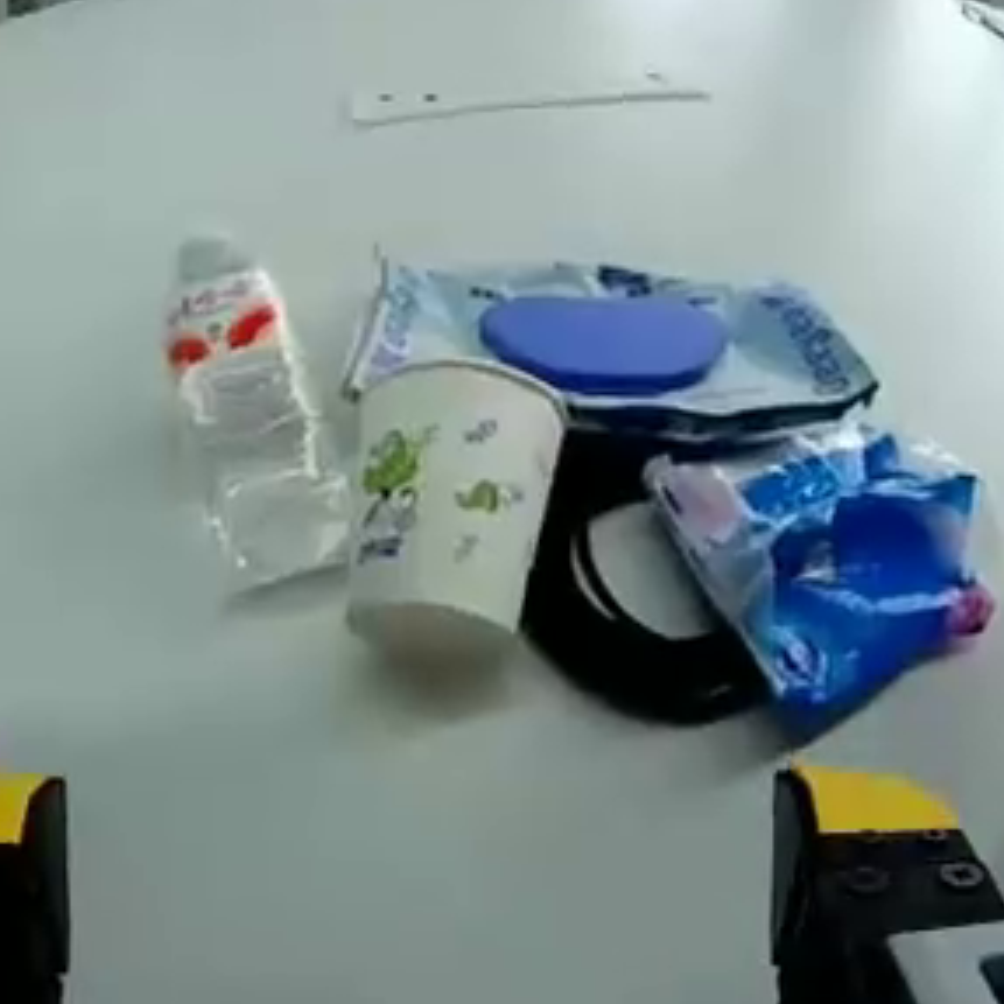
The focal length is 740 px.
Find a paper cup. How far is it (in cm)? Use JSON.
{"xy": [456, 432], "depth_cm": 22.5}
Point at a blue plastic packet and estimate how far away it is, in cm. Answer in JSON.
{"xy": [823, 543], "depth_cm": 23.3}
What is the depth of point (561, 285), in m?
0.352
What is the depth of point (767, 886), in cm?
18.8
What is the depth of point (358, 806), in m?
0.213
